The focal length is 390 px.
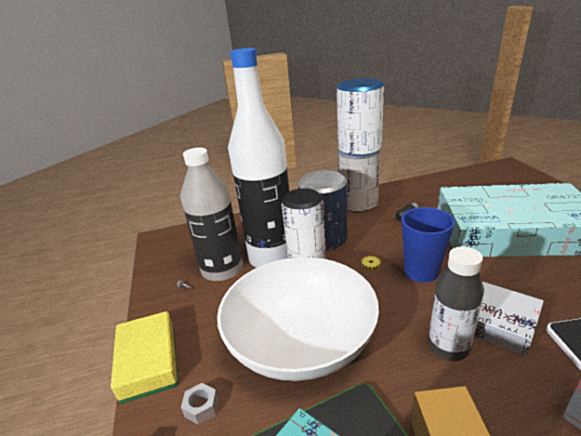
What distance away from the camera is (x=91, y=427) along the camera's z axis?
1.177 meters

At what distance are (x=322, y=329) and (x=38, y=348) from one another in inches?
57.05

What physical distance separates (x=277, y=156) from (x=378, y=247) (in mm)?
227

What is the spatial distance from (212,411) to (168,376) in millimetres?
64

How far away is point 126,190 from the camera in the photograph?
2.645 m

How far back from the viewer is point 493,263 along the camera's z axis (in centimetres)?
56.4

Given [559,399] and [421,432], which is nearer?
[421,432]

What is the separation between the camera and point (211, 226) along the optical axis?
0.540m

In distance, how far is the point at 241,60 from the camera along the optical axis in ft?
1.547

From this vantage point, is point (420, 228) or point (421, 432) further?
point (420, 228)

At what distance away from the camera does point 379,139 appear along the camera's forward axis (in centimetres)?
66.1

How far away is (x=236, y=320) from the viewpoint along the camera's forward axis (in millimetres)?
475

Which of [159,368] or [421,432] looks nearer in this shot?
[421,432]

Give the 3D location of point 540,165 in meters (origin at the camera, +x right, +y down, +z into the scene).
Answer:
(1.533, -0.317, 2.406)

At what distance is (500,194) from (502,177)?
7.39 inches

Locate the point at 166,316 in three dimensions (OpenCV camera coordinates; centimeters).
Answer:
(-15.3, 12.3, 48.8)

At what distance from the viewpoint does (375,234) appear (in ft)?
2.149
